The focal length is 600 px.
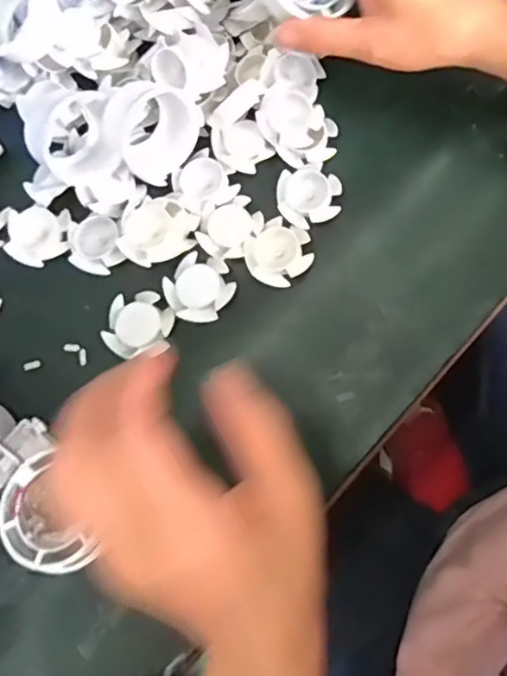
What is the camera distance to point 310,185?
0.369m

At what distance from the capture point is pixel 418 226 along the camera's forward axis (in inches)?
13.91

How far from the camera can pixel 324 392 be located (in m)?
0.362

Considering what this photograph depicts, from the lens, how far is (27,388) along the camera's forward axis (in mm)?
394

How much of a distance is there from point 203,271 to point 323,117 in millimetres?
123

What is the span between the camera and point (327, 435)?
36.0 centimetres

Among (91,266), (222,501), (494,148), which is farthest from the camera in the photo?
(91,266)

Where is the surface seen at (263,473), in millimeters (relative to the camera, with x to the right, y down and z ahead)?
(6, 51, 248)

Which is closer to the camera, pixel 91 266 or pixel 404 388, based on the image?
pixel 404 388

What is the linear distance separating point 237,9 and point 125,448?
299 millimetres

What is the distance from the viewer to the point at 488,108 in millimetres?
353

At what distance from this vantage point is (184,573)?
23.8 cm

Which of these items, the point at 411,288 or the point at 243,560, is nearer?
the point at 243,560

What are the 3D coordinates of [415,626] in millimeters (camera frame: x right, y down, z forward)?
(113, 192, 427)

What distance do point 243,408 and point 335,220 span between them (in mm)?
161

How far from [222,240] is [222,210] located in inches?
0.77

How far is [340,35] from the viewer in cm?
30.5

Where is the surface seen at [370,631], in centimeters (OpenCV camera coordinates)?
(9.5, 22.2, 49.4)

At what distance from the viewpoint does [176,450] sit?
0.237 m

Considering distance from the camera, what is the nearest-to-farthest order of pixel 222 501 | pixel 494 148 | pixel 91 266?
pixel 222 501, pixel 494 148, pixel 91 266

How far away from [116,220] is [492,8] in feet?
0.840

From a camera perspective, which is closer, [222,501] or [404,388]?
[222,501]
